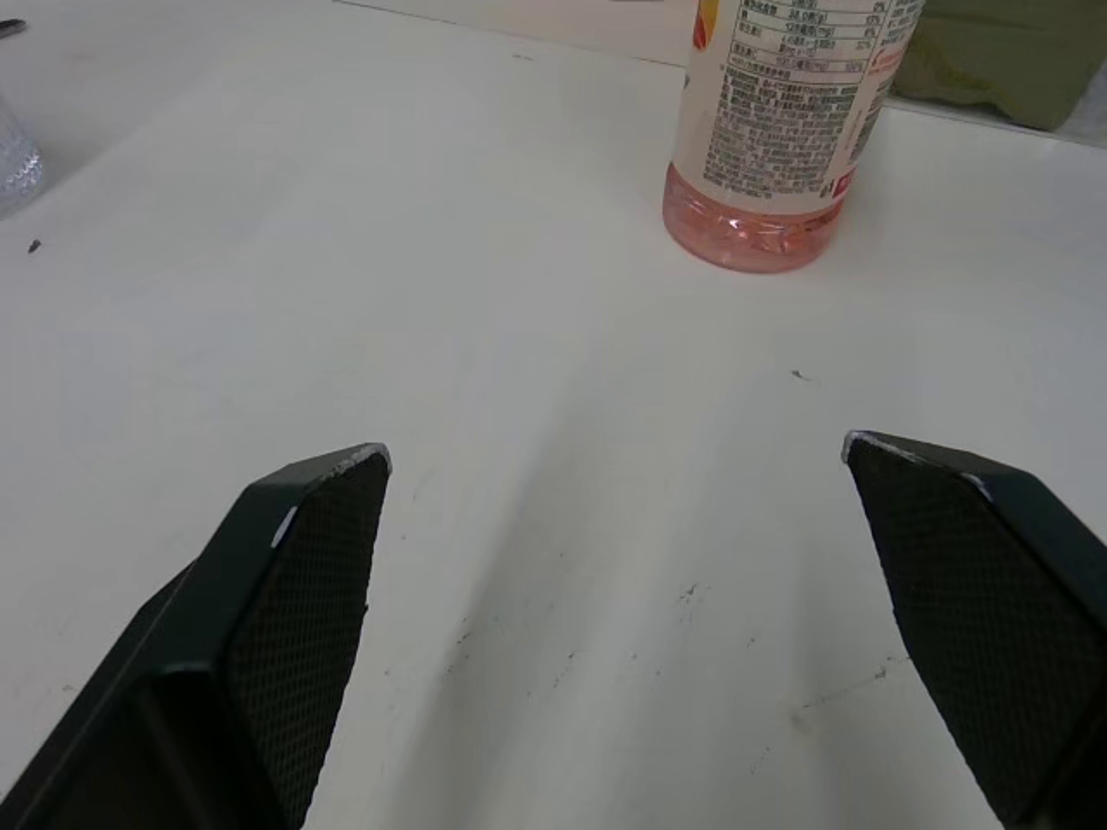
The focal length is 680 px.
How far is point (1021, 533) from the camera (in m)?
0.066
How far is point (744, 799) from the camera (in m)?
0.128
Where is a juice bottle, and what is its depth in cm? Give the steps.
Position in the image: (779, 128)
Edge pixels: (679, 109), (865, 142)
Apparent span = sqrt((865 - 679)^2 + (142 - 109)^2) = 189 px
True span: about 5.9 cm
Depth = focal length * true span / apparent span = 680 * 5.9 / 189 = 21.2 cm
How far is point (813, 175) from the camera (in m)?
0.209
